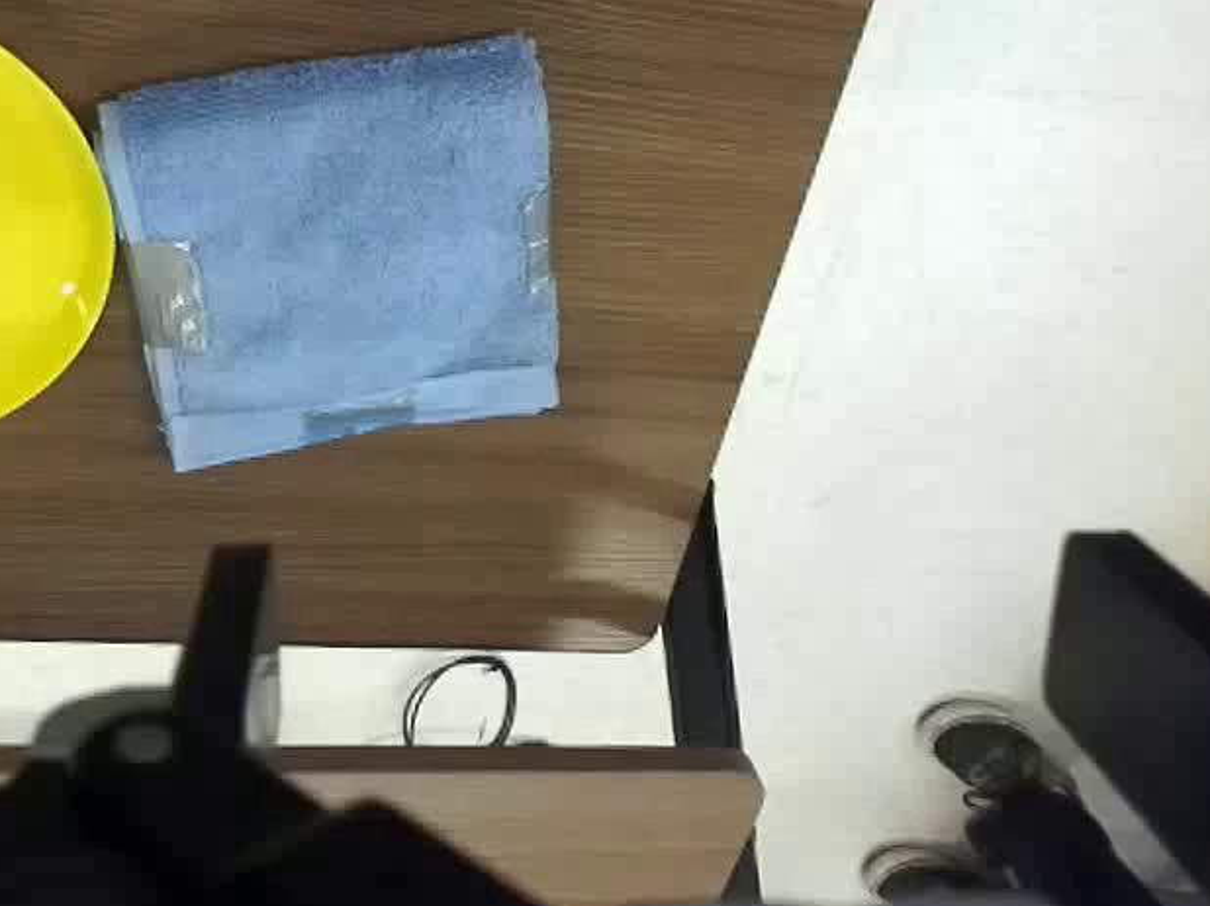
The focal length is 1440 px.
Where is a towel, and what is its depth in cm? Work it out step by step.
Pixel: (331, 196)
Opposite edges: (132, 284), (547, 215)
Size in the image = sqrt((547 - 132)^2 + (284 - 215)^2) = 421 px
True size: about 16.6 cm
Distance from the camera = focal length * true size / size in the image = 1440 * 16.6 / 421 = 56.8 cm
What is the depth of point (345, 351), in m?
0.589
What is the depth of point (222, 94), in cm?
52.9
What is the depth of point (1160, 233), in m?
1.443
